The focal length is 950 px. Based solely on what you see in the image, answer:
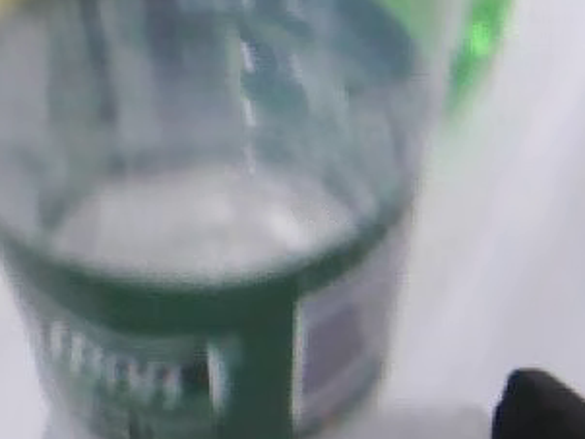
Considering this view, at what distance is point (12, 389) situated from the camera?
6.47 inches

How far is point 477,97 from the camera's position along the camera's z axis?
0.698ft

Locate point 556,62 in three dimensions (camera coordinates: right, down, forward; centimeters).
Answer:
(5.9, -3.5, 22.1)

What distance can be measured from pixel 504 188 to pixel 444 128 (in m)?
0.019

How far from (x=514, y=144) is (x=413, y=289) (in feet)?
0.144

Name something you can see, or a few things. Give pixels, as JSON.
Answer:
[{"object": "cestbon", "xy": [196, 209]}]

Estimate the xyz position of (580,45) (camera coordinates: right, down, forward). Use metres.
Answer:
(0.065, -0.040, 0.224)

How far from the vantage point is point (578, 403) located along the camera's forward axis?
11.2 cm

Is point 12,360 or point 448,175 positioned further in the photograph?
point 448,175

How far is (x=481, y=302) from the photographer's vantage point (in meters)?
0.181

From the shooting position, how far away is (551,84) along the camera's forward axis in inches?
8.51

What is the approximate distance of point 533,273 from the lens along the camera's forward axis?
18.5 cm

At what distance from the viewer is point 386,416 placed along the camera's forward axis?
16.6 cm

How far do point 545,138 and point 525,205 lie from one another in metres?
0.020

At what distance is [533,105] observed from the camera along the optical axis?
0.212 m
